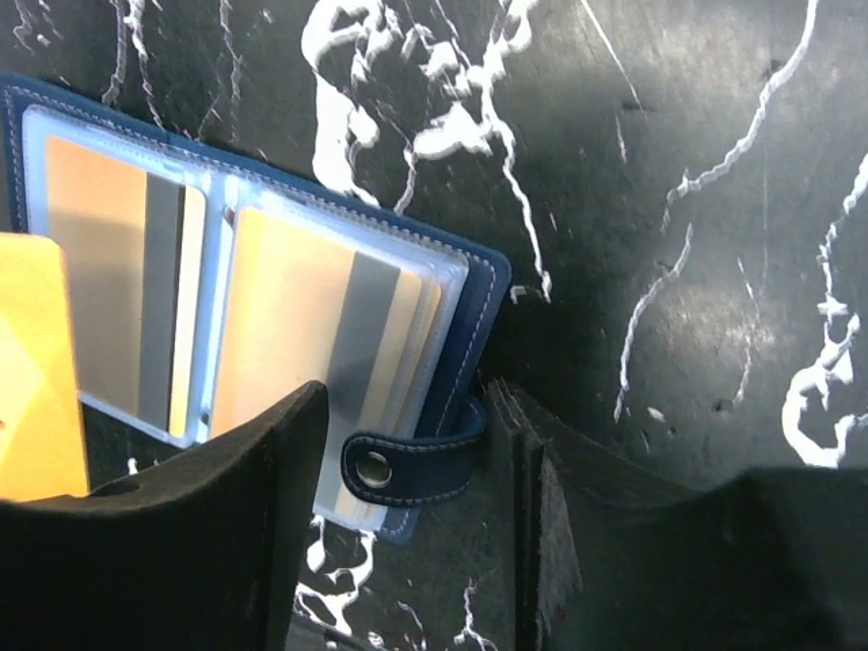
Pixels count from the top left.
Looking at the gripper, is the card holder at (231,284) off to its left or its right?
left
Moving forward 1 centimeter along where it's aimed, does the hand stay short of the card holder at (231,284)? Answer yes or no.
yes
